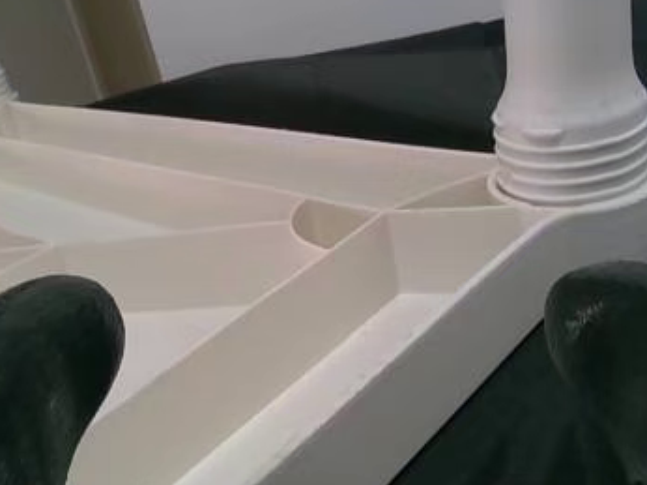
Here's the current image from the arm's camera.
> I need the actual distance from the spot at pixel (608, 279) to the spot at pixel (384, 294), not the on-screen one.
Around 11.7 cm.
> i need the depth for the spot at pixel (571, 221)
Around 19.1 cm.
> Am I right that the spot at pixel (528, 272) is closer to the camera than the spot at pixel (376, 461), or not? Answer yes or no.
No.
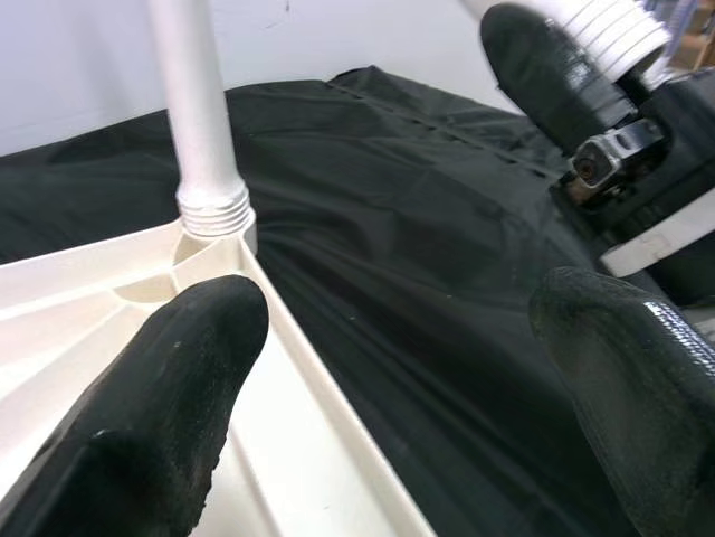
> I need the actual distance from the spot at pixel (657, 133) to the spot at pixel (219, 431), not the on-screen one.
Around 14.7 cm.
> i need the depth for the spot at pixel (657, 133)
Around 13.7 cm.
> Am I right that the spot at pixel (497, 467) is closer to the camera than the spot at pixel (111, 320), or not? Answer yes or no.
Yes.
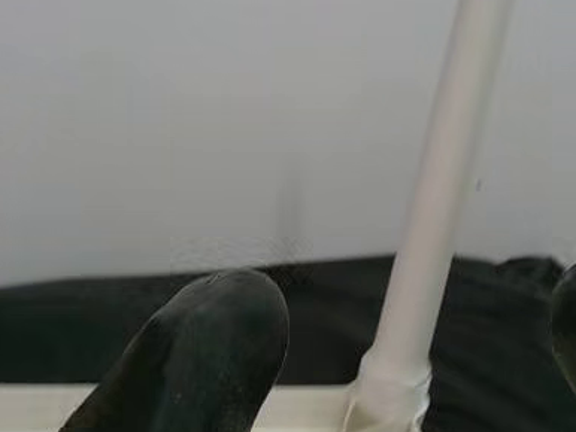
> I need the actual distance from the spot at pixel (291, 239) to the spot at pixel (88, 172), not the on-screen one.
Around 18.0 cm.
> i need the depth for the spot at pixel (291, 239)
Around 55.5 cm.
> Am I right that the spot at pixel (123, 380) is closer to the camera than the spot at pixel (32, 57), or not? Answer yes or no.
Yes.
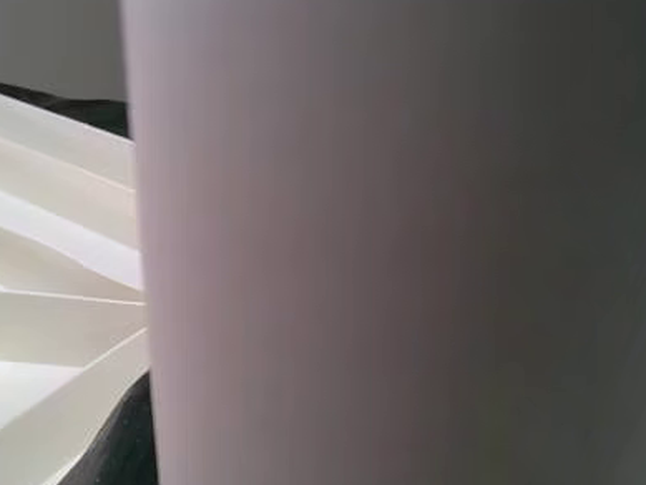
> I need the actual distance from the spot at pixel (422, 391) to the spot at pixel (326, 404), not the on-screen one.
Around 0.7 cm.
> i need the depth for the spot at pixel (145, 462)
Around 6.3 cm.
